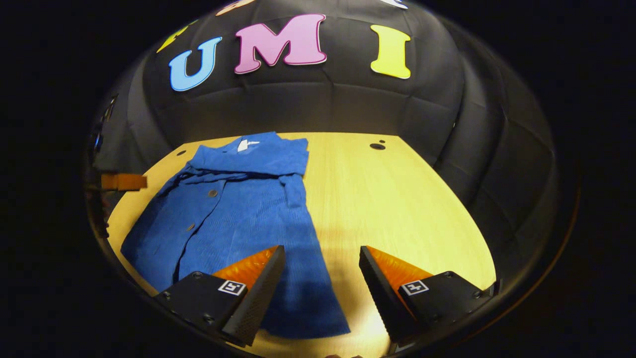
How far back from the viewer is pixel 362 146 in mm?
506

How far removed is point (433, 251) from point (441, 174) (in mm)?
685

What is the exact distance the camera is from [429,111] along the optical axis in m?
0.50

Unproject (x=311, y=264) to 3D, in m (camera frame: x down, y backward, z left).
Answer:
(0.118, -0.179, 0.009)

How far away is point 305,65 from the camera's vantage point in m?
0.40

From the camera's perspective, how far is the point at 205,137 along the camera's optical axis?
626mm

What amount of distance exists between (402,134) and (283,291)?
735mm

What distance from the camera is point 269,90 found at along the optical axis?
478 mm

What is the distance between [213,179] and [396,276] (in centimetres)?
39.3

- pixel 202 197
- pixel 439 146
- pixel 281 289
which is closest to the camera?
pixel 281 289

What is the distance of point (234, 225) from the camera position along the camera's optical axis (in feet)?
0.75

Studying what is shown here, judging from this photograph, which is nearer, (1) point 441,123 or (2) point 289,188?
(2) point 289,188

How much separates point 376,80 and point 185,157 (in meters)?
0.83

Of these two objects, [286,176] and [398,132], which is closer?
[286,176]

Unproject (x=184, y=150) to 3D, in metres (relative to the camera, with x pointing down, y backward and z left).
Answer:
(-0.183, -0.557, 0.663)

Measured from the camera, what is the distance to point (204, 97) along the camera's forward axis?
1.499ft

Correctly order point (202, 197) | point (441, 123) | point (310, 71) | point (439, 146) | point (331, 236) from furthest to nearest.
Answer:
point (439, 146), point (441, 123), point (310, 71), point (202, 197), point (331, 236)

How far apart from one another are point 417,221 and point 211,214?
37.3 centimetres

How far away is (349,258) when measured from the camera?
190mm

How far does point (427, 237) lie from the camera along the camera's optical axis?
0.667 feet

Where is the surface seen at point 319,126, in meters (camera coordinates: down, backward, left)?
(-0.259, -0.607, -0.001)

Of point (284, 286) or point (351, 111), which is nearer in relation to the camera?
point (284, 286)

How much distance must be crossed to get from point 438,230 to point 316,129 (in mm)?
578
